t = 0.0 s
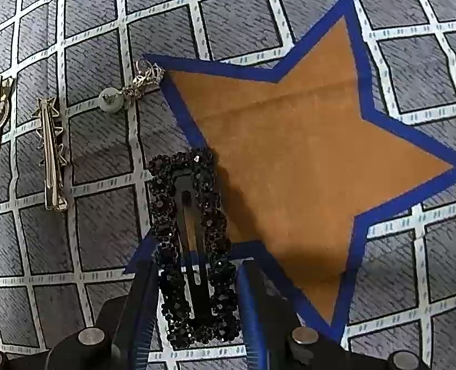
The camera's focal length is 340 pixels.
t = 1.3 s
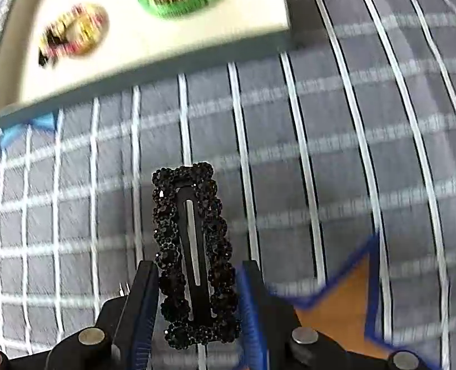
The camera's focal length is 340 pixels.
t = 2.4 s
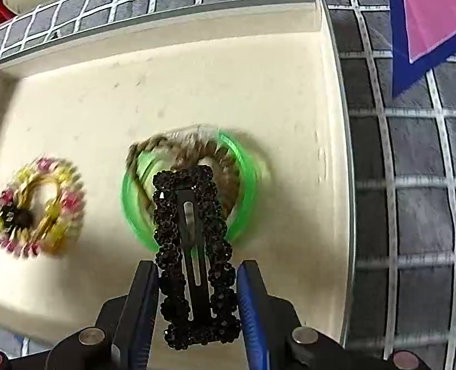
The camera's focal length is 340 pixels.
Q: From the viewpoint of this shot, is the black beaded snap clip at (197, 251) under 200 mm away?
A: yes
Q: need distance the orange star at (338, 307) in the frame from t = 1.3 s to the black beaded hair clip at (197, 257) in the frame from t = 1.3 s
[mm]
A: 117
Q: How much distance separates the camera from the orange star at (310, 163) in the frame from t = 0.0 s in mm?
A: 140
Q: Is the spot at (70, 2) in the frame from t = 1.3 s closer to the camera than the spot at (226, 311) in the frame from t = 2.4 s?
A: no
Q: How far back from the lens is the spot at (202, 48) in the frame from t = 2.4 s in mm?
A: 222
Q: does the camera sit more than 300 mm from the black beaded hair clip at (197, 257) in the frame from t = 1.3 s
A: no
